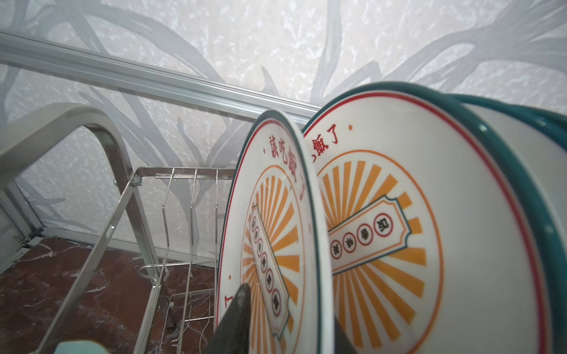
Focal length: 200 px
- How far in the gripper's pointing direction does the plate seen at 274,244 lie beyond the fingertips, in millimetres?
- 31 millimetres
